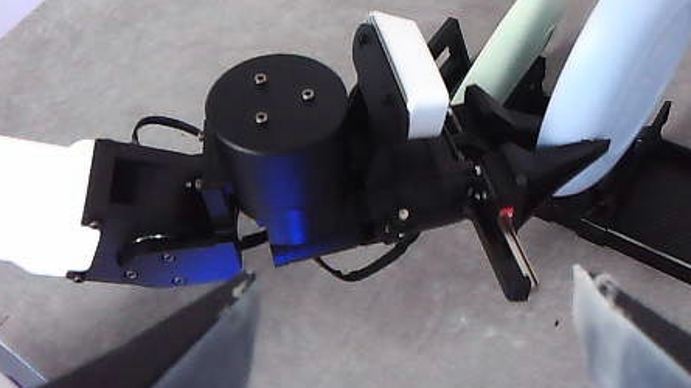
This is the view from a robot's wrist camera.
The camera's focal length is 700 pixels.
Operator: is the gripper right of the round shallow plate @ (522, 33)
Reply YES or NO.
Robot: NO
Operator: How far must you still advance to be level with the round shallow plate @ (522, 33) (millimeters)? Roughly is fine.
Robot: 380 millimetres
